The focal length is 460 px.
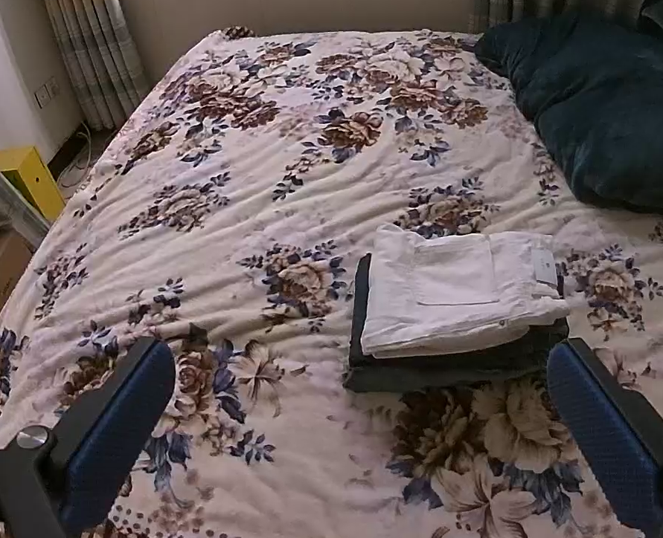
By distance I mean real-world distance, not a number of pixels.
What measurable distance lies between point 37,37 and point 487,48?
2.194m

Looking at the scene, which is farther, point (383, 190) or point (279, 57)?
point (279, 57)

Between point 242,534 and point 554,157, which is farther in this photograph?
point 554,157

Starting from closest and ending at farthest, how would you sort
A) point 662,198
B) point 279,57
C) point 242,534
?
point 242,534 < point 662,198 < point 279,57

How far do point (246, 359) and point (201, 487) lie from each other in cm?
24.2

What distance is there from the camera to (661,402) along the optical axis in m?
0.618

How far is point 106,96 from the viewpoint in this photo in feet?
6.933

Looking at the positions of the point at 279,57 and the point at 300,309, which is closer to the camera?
the point at 300,309

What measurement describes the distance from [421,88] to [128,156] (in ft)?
2.997

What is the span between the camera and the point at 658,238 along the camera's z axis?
0.832 m

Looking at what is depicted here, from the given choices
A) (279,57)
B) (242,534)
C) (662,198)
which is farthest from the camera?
(279,57)

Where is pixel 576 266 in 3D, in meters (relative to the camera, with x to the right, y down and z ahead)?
(0.489, 0.007, 0.826)

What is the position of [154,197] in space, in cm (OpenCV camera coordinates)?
(-44.9, -17.0, 108.4)

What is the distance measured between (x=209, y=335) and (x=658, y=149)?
99.5 centimetres

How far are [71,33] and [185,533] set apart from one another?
2.290 metres

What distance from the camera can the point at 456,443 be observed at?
0.647 meters

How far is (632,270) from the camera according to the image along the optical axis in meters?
0.795

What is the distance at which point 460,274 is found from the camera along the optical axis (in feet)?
2.288

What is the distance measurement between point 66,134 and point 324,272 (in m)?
2.120

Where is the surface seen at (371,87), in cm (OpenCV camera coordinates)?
(12.0, -55.1, 130.8)

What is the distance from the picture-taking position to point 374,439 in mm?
665

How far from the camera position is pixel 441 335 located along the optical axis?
62.1cm

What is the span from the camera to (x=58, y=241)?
1.055 m
